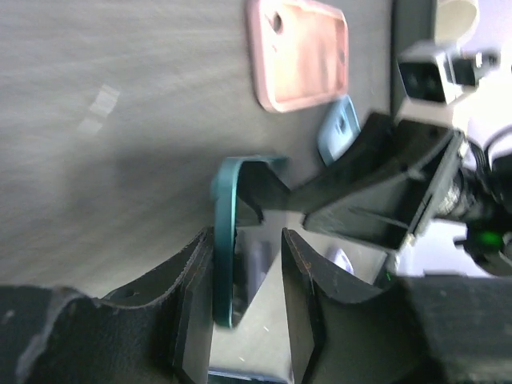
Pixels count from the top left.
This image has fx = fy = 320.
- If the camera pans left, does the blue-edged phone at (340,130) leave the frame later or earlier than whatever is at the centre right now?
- Earlier.
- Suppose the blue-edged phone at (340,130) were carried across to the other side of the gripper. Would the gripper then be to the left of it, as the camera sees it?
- No.
